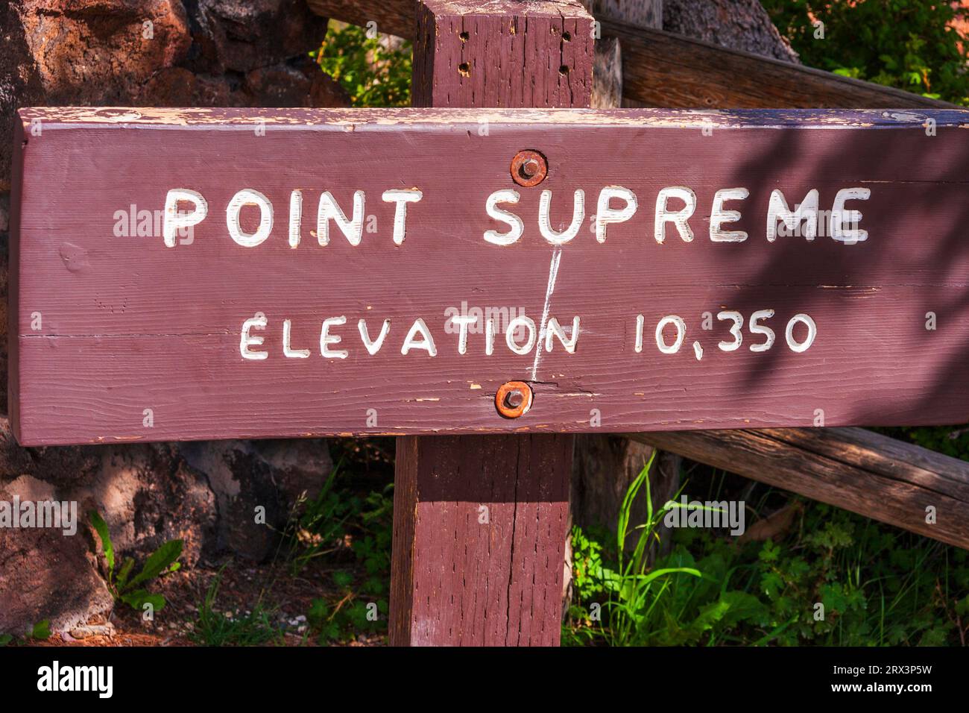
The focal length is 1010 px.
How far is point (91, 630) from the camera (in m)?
3.54
